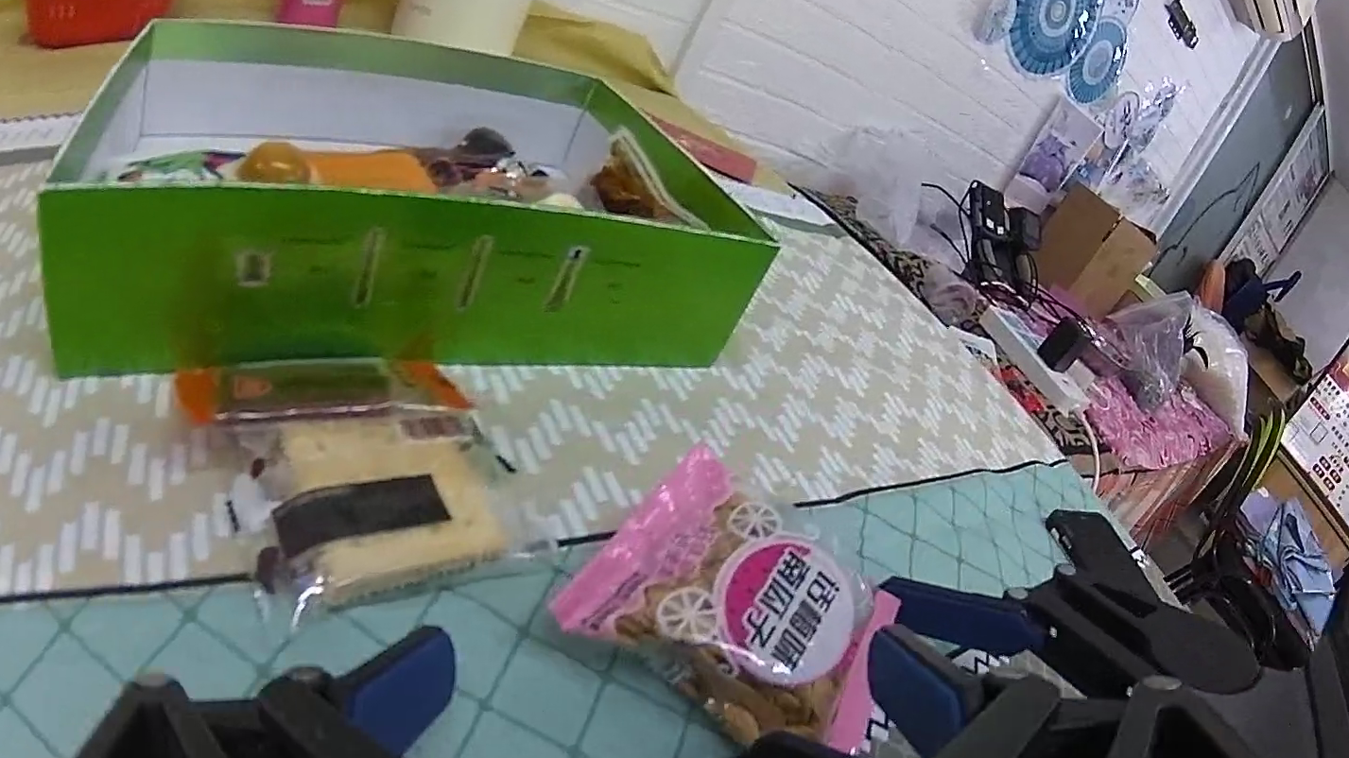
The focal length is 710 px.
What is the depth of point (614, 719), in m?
0.178
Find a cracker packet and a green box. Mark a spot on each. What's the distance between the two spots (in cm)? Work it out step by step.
Cracker packet: pixel (713, 578), depth ~ 18.2 cm
Green box: pixel (156, 276), depth ~ 16.0 cm
Difference across the image ~ 18.5 cm
Depth difference = 18.2 - 16.0 = 2.2 cm
Straight-line distance = sqrt(difference across the image**2 + depth difference**2) = sqrt(18.5**2 + 2.2**2) = 18.6 cm
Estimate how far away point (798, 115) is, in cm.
95.9
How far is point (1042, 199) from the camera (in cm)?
139.1
